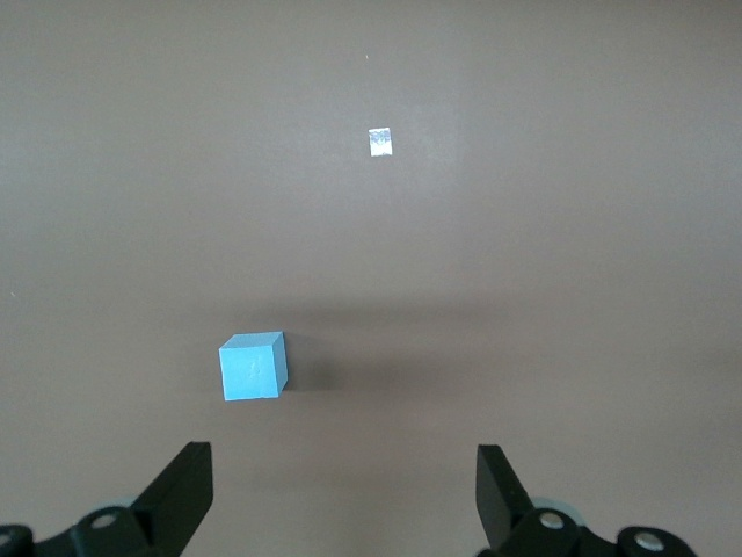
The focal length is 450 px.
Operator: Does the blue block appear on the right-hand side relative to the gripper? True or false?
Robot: False.
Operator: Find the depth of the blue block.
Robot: Around 51.0 cm.
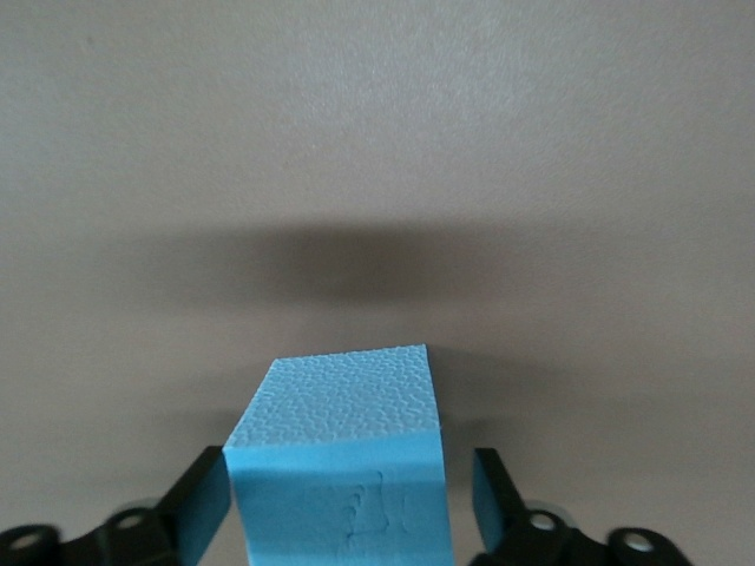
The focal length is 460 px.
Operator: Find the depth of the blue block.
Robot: Around 12.5 cm.
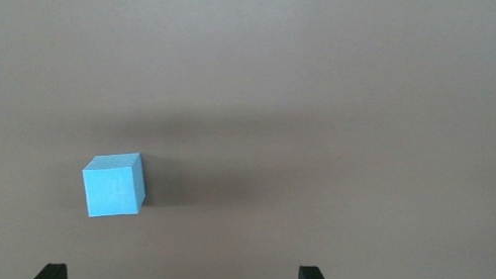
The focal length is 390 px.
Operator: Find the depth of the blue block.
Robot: Around 48.4 cm.
